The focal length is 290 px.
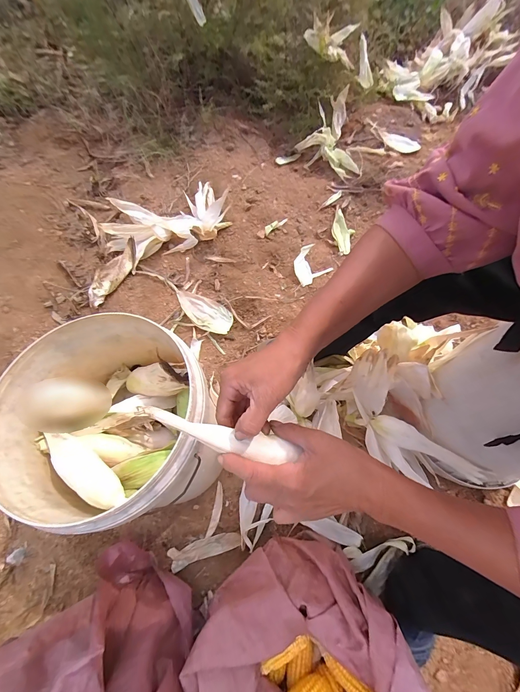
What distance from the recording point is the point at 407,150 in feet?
4.116

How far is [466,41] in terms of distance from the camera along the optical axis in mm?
1554

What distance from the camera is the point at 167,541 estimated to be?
617 millimetres

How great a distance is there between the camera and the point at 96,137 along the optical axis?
4.713ft

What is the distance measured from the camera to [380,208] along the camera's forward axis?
112.0cm

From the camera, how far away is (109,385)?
0.578 m

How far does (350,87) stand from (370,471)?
1.511m

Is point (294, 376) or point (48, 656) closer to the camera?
point (294, 376)

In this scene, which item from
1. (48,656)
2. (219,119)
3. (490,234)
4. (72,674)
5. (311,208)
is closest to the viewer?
(490,234)

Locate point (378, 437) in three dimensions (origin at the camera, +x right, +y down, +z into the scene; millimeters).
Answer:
(254, 200, 602)

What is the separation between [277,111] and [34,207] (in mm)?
1098

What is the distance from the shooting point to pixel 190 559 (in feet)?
1.899

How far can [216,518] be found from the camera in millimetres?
619

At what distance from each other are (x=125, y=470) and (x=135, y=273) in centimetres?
70.9

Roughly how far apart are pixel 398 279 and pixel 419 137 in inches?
57.00

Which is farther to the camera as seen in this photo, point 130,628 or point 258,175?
point 258,175

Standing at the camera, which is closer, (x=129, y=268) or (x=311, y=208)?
(x=129, y=268)

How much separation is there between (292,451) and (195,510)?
0.496 meters

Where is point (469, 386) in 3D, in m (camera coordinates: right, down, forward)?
(0.369, 0.074, 0.502)

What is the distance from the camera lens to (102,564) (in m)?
0.522

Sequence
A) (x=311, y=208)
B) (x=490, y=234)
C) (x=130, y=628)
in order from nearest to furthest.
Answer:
(x=490, y=234)
(x=130, y=628)
(x=311, y=208)

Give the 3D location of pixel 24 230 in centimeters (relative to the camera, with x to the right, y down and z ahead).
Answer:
(-84.6, -40.8, 104.4)

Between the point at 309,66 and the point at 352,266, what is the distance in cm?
147.3
